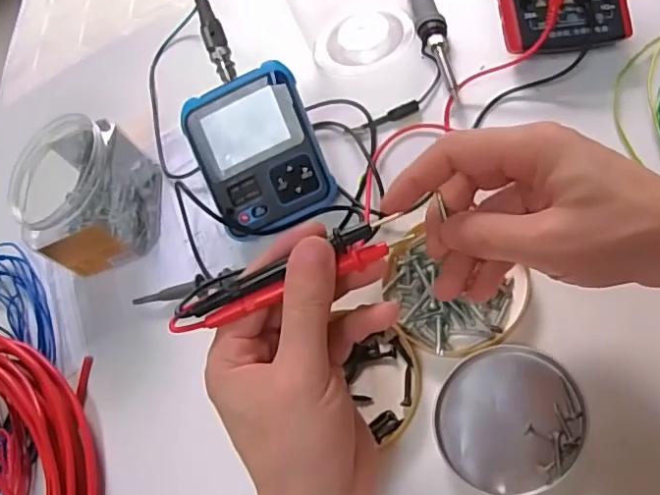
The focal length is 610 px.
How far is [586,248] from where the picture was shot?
22.1cm

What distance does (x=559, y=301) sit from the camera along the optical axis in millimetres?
332

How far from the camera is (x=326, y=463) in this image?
0.236 metres

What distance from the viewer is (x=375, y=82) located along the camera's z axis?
1.428ft

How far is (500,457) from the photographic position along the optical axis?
0.307 meters

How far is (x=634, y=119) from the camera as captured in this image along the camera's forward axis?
0.362 m

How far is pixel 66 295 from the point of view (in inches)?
17.79

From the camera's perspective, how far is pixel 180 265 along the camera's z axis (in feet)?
1.374

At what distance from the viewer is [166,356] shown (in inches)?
15.67
